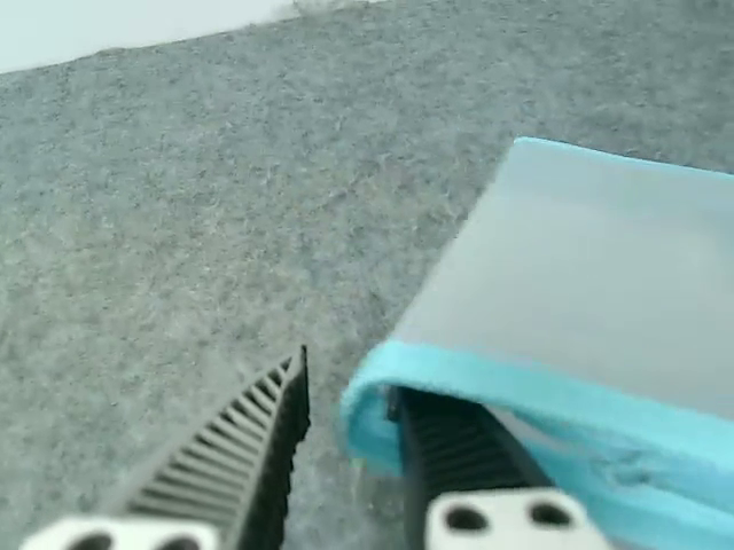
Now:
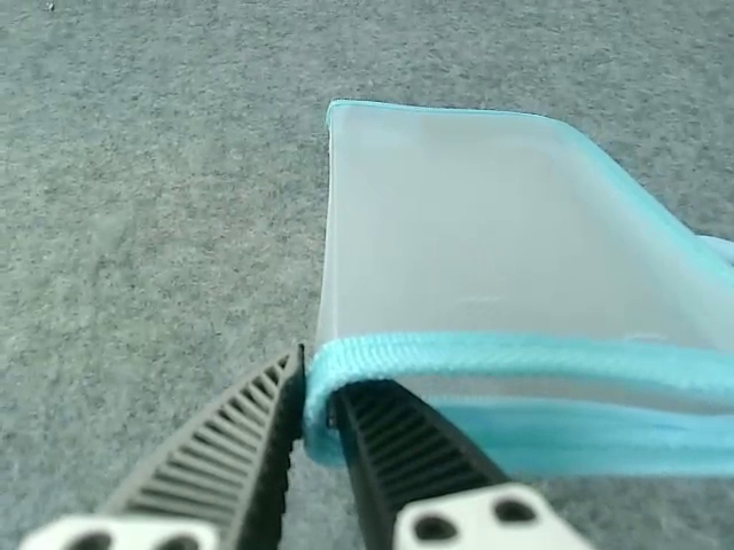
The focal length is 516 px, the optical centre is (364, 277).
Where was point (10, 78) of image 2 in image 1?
out of view
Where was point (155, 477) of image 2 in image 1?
on the gripper
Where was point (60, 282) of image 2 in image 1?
out of view
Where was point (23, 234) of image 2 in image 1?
out of view
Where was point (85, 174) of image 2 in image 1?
out of view
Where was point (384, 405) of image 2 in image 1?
on the gripper
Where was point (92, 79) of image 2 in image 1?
out of view
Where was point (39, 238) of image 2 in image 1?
out of view
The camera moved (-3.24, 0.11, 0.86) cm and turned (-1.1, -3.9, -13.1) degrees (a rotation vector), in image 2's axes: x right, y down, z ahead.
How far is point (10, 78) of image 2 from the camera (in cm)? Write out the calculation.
In image 1: out of view, so can't triangulate
Depth ≈ 32.3 cm
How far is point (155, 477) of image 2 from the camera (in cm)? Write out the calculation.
In image 1: it moves with the camera, so can't triangulate
Depth ≈ 8.3 cm
